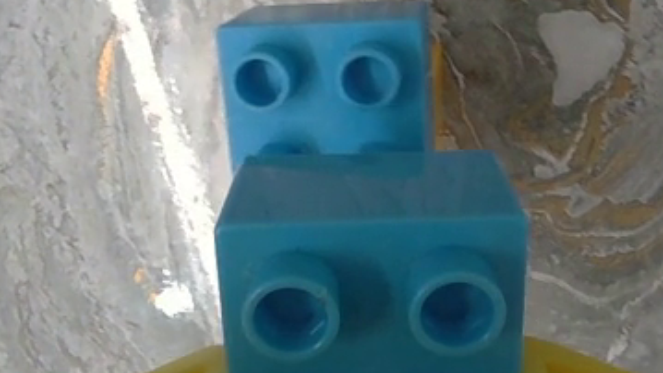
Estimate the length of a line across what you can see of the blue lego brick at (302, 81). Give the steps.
Real size ~ 3.0 cm
Edge pixels: (224, 89), (430, 70)
Size in pixels = sqrt((430 - 224)**2 + (89 - 70)**2) = 207 px
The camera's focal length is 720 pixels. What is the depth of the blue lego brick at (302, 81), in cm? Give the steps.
Depth = focal length * real size / size in pixels = 720 * 3.0 / 207 = 10.4 cm
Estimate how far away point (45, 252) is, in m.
0.20
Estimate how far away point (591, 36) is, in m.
0.16
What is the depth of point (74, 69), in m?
0.18
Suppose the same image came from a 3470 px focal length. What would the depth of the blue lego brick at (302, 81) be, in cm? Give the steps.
Depth = focal length * real size / size in pixels = 3470 * 3.0 / 207 = 50.3 cm
